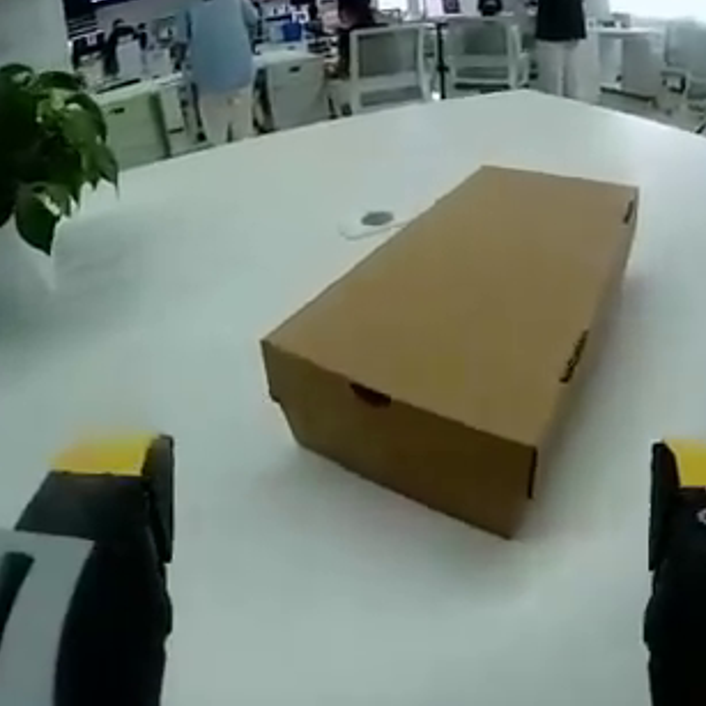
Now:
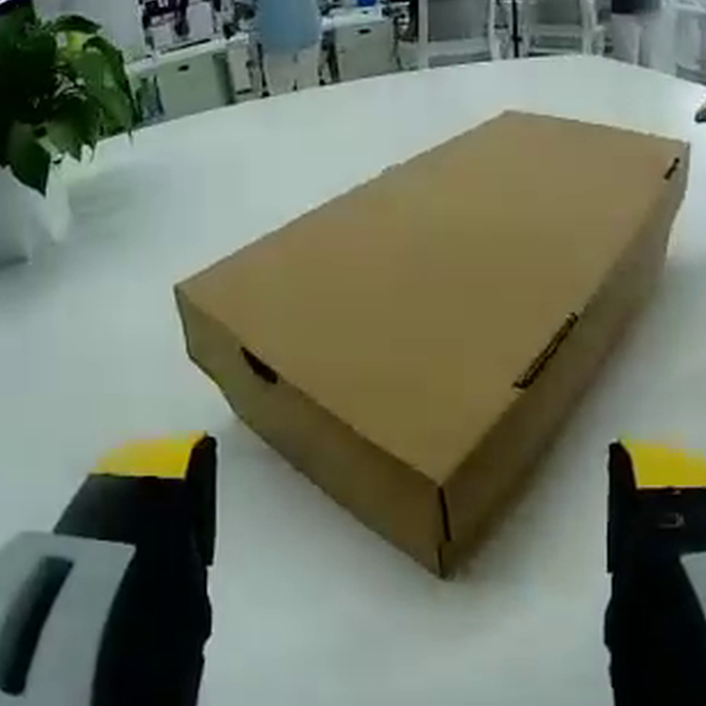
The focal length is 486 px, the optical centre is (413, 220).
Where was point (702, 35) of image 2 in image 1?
[622, 54]
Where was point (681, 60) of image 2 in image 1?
[605, 81]
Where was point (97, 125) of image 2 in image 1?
[86, 181]
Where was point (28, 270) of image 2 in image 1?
[24, 328]
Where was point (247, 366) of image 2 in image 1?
[354, 397]
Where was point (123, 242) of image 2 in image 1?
[125, 297]
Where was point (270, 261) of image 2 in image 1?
[341, 312]
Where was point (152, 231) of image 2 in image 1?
[153, 285]
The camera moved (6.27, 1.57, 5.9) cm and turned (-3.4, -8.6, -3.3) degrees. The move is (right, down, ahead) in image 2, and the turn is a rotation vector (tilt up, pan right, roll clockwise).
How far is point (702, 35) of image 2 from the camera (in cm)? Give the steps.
Same point in image 1: (622, 54)
Lens distortion: too large to triangulate
Depth ~ 369.9 cm
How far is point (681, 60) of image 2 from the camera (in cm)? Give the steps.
Same point in image 1: (605, 81)
Lens distortion: too large to triangulate
Depth ~ 379.5 cm
